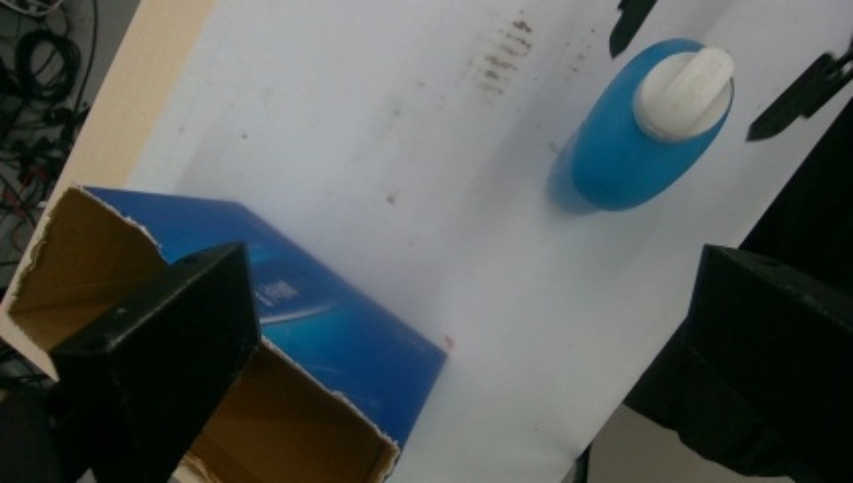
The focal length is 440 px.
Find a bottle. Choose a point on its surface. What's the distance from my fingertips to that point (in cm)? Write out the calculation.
Where the fingertips would meet: pixel (464, 270), depth ~ 11.4 cm
Bottle: pixel (646, 133), depth ~ 18.3 cm
Forward = object depth - fingertip depth = 18.3 - 11.4 = 6.9 cm
Right of the fingertips ~ 8.3 cm
Down from the fingertips ~ -5.3 cm
Distance = sqrt(forward**2 + right**2 + down**2) = sqrt(6.9**2 + 8.3**2 + (-5.3)**2) = 12.0 cm
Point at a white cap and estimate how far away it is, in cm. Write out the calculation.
Position in the image: (685, 91)
Opposite edges: (684, 53), (684, 137)
Size in the image = 137 - 53 = 84 px
Physical size ~ 3.2 cm
Distance = focal length * physical size / size in the image = 440 * 3.2 / 84 = 16.8 cm
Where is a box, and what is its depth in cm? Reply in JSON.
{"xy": [312, 421], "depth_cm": 37.3}
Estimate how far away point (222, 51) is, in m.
0.412
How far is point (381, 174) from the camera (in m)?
0.389
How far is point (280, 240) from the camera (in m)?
0.394
